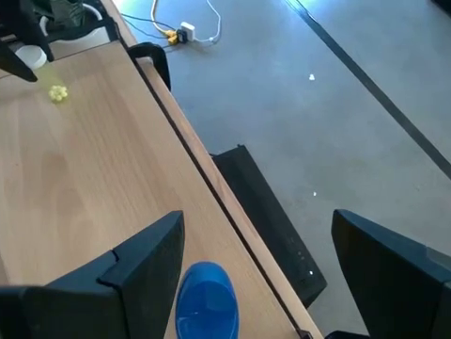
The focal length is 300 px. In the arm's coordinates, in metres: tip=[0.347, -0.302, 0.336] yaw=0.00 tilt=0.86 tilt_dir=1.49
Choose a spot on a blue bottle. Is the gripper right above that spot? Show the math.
Blue bottle: at (208, 298)
Spot straight below the gripper: (233, 274)
Error right in the picture: about -0.017 m
Error up in the picture: about -0.016 m
Picture right, in the arm's axes = (cos(yaw), sin(yaw)) = (cos(0.00), sin(0.00)) = (1.000, 0.000)
Picture up, in the arm's axes = (-sin(yaw), cos(yaw)) = (0.000, 1.000)
Move = error right * picture right + error up * picture up = -0.017 * (1.000, 0.000) + (-0.016) * (0.000, 1.000) = (-0.017, -0.016) m
Goal = tip + move = (0.347, -0.302) + (-0.017, -0.016) = (0.330, -0.318) m
Distance to move = sqrt((-0.017)^2 + (-0.016)^2) = 0.023 m
Lined up (within 0.02 m)? 0.023 >= 0.02, so no
